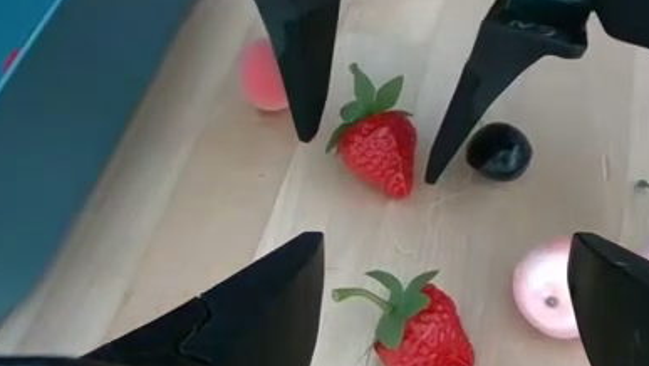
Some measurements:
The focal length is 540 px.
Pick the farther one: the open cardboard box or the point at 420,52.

I can't find the open cardboard box in this picture.

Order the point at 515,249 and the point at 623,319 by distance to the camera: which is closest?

The point at 623,319 is in front.

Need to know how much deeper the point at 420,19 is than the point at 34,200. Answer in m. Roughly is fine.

Approximately 0.04 m.

